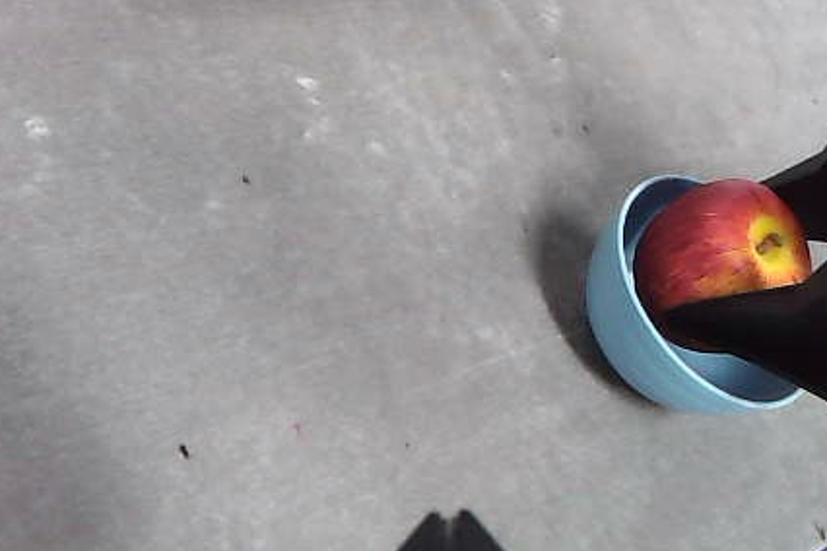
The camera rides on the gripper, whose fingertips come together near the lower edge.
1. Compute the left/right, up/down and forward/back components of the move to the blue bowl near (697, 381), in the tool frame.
right by 102 millimeters, down by 81 millimeters, forward by 232 millimeters
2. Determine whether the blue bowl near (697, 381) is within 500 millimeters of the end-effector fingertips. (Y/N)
Y
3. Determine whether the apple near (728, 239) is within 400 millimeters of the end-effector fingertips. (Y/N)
Y
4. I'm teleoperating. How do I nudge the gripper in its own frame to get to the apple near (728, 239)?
right by 119 millimeters, down by 29 millimeters, forward by 266 millimeters
